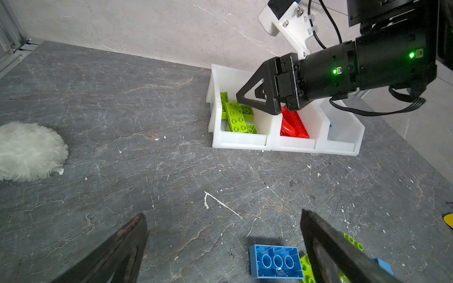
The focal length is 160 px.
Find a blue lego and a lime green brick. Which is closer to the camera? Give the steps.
Blue lego: pixel (274, 260), depth: about 21.0 cm
Lime green brick: pixel (236, 121), depth: about 31.4 cm
Depths: 21.0 < 31.4
Answer: blue lego
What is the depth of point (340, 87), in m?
0.187
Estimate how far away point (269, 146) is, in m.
0.311
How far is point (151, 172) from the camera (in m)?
0.252
